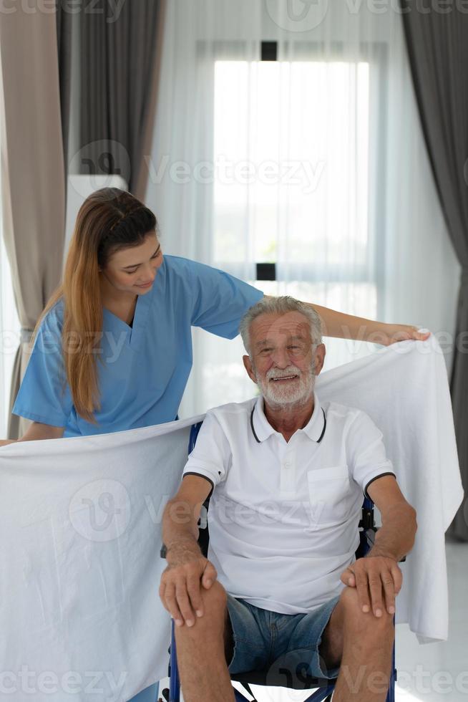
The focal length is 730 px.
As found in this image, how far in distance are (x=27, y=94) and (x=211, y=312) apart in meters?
1.43

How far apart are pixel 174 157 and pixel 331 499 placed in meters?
2.46

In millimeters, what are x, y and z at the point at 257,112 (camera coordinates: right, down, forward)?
(119, -1223, 3752)

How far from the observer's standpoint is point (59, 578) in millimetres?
1843

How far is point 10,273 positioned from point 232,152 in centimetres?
136

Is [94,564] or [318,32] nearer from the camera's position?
[94,564]

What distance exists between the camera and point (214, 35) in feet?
12.3

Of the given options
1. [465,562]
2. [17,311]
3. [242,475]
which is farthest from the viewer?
[465,562]

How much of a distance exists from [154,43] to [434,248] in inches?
70.7

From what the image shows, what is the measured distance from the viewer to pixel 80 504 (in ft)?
6.04

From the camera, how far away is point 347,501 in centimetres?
183

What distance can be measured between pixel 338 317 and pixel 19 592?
3.68 ft

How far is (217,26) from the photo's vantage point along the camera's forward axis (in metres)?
3.76

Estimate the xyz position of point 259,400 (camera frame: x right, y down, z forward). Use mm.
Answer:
(68, 132, 1948)

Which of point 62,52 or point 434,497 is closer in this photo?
point 434,497

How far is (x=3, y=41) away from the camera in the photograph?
9.34 ft

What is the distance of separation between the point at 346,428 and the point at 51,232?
5.69 feet

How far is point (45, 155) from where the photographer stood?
3012mm

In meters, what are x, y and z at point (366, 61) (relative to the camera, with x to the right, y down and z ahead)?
(0.69, -1.50, 3.80)

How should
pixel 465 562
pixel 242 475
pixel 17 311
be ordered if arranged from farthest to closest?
pixel 465 562 → pixel 17 311 → pixel 242 475

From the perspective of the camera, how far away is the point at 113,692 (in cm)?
191

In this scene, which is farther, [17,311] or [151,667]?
[17,311]

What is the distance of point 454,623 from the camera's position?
2.91m
